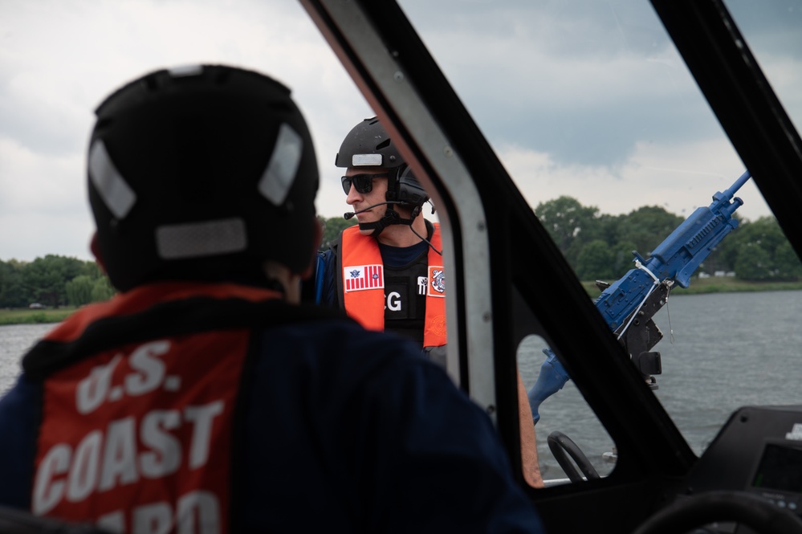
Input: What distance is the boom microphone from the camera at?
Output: around 10.3 feet
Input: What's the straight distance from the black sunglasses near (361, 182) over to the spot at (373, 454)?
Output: around 5.4 feet
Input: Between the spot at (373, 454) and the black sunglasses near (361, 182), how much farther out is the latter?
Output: around 5.2 feet
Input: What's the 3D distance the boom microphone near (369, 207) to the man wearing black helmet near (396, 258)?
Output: around 0.5 feet
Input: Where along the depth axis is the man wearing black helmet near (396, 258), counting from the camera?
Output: around 10.6 feet
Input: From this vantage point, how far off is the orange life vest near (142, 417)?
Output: around 5.4 feet
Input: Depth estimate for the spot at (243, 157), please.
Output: around 5.6 feet
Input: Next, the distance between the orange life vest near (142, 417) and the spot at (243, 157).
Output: around 1.1 feet
